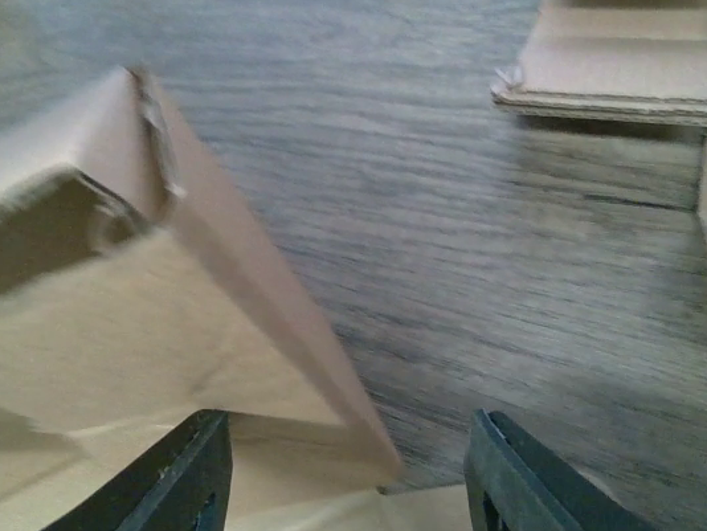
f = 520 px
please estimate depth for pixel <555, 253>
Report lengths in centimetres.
Maybe 15.0 centimetres.
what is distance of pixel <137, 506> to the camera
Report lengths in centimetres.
Maybe 6.2 centimetres.
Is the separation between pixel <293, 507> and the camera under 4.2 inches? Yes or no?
No
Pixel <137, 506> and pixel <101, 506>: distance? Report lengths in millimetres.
They're about 4 millimetres apart.
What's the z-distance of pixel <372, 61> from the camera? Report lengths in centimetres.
The depth is 21.8 centimetres.
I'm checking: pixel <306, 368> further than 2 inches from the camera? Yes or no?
Yes
